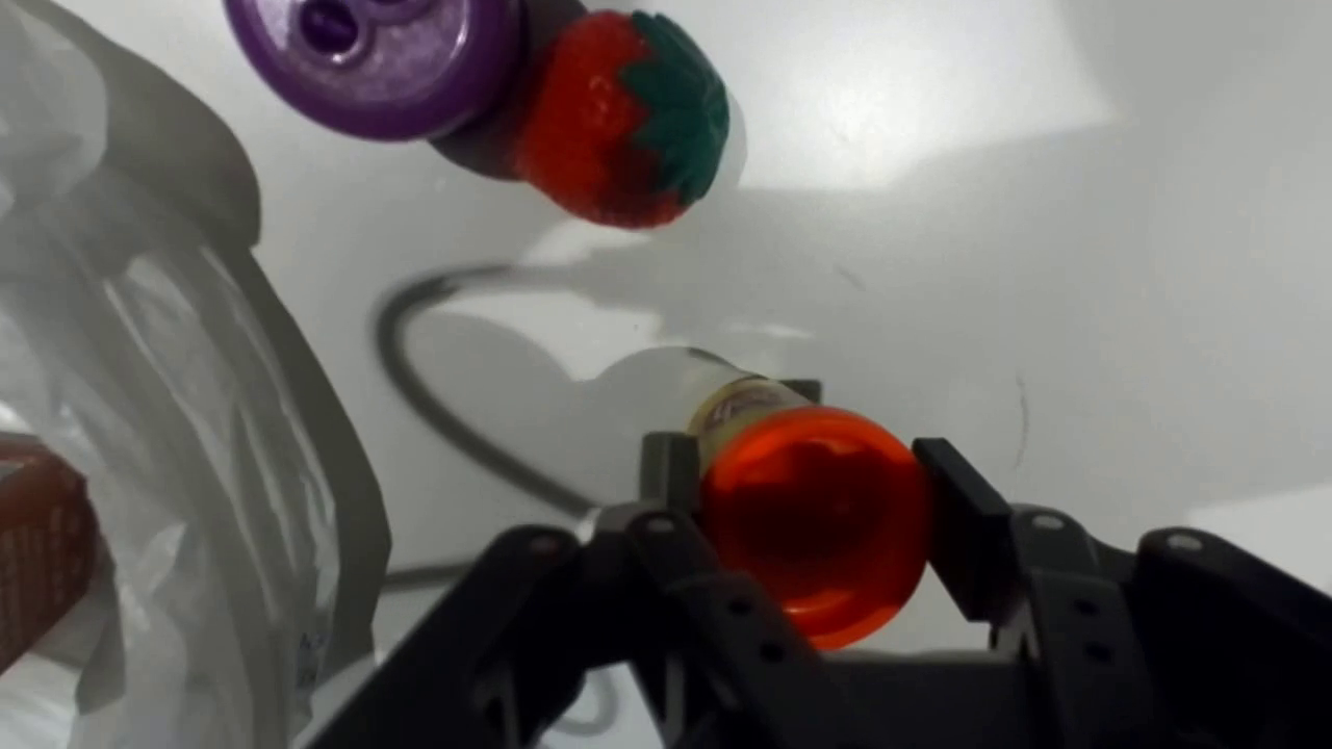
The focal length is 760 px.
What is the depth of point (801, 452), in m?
0.15
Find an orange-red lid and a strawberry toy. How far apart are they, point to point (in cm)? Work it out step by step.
Orange-red lid: at (817, 531), depth ≈ 15.4 cm
Strawberry toy: at (624, 120), depth ≈ 14.2 cm
Gap across the image ≈ 8.8 cm
Depth gap = 15.4 − 14.2 = 1.2 cm
Straight-line distance = √(gap across the image² + depth gap²) = √(8.8² + 1.2²) = 8.9 cm
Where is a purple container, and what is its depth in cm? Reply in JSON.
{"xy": [385, 67], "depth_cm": 12.2}
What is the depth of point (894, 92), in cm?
18.9
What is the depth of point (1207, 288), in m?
0.21
